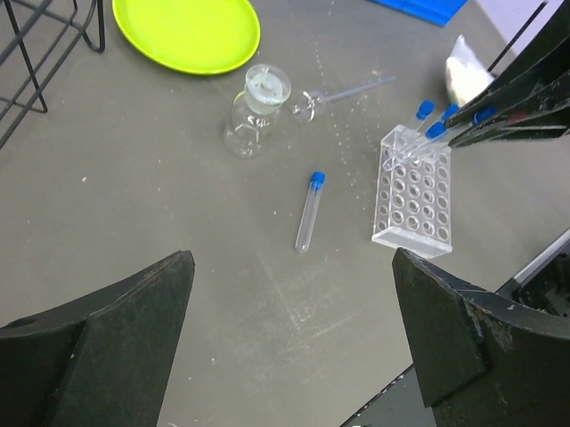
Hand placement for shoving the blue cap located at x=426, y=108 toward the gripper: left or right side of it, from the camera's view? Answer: right
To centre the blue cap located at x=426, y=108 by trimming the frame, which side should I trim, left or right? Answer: left
